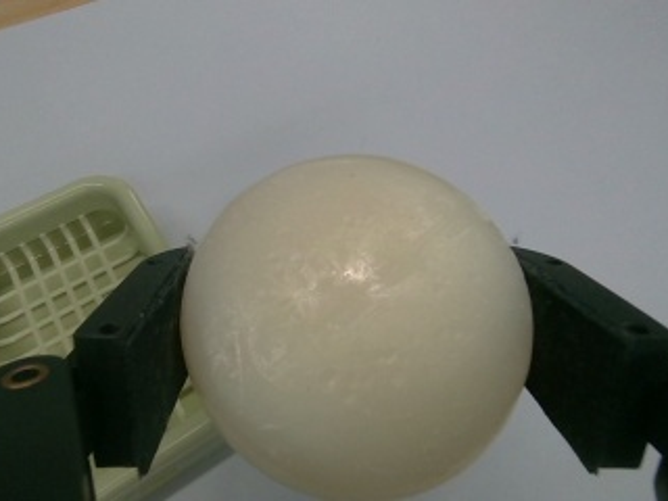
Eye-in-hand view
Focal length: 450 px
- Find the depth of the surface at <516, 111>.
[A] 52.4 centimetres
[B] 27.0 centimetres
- B
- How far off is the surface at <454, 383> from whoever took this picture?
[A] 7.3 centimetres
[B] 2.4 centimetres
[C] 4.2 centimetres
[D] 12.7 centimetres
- A
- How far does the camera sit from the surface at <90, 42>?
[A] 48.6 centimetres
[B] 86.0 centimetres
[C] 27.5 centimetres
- C
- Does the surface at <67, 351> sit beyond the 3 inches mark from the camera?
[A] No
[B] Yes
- B
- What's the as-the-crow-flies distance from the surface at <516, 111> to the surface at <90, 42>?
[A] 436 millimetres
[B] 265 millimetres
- B
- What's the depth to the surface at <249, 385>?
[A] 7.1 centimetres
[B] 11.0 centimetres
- A
